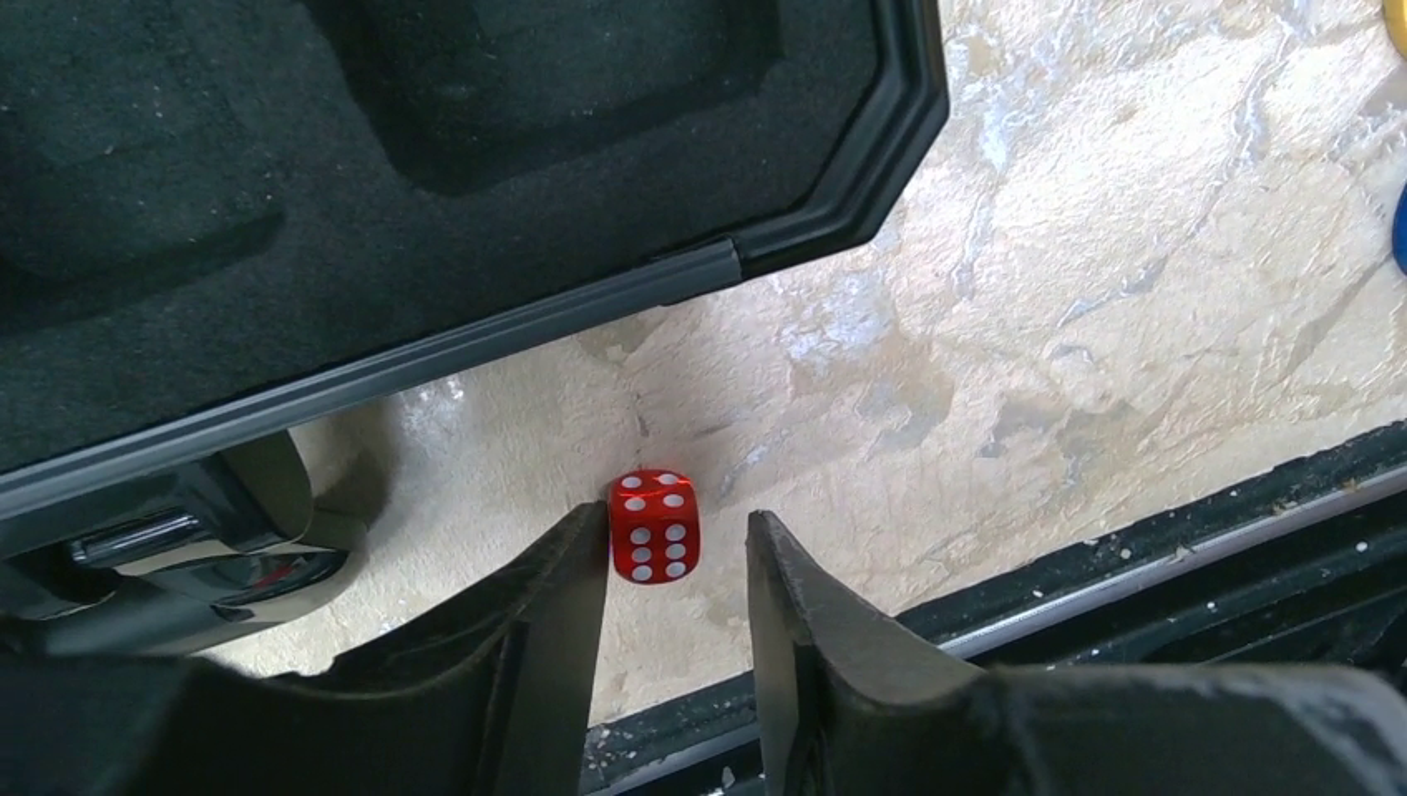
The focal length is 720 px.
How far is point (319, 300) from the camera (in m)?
0.07
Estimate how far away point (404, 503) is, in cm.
14.7
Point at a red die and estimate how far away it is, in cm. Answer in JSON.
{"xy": [652, 501], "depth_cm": 14.4}
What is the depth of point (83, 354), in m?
0.07
